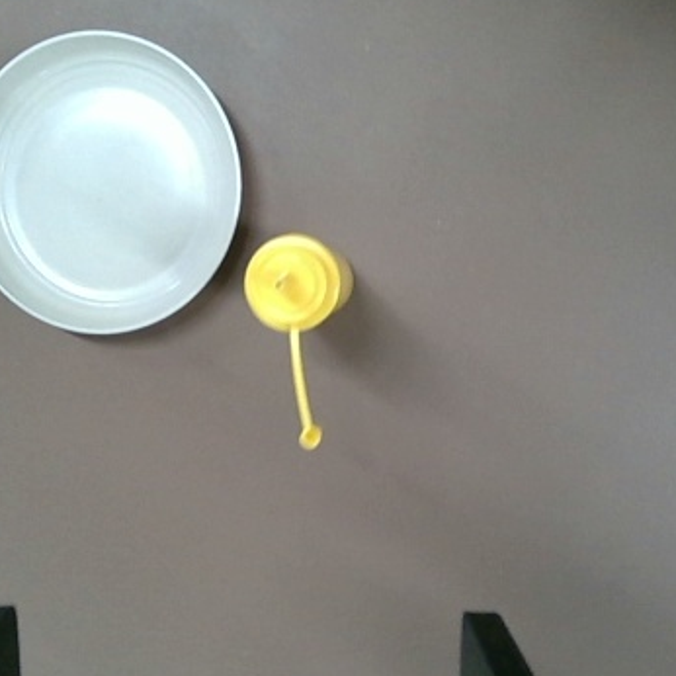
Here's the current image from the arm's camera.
In tool coordinates, the vertical delta from the gripper's pointing axis to the yellow squeeze bottle is 7.0 cm up.
Along where the gripper points, the separation between its tips and the yellow squeeze bottle is 21.0 cm.
The lateral shift required before the jaws line up with the yellow squeeze bottle is 1.4 cm right.
